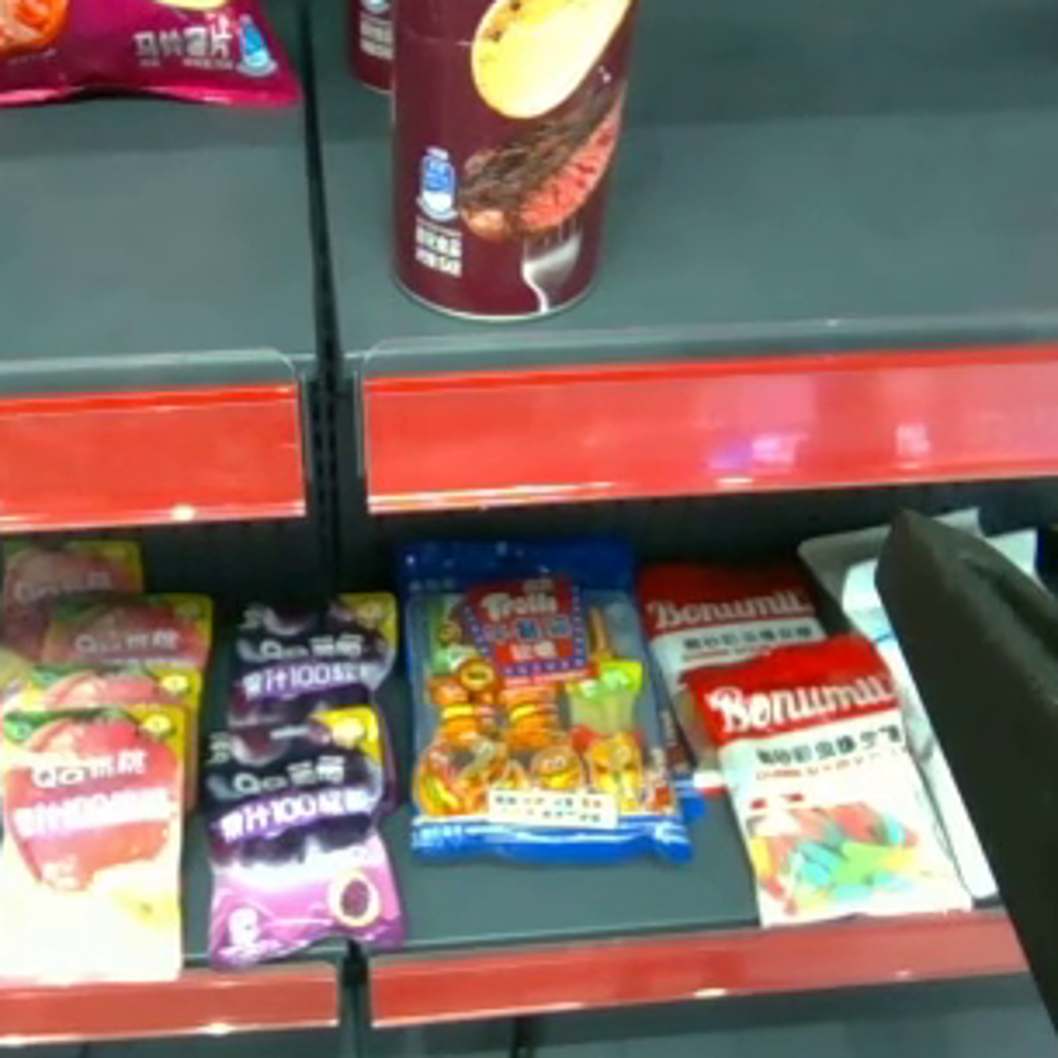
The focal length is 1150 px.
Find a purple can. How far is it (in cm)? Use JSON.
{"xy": [511, 130], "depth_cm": 30.8}
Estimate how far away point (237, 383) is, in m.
0.334
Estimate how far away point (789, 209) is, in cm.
39.5
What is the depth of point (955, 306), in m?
0.348
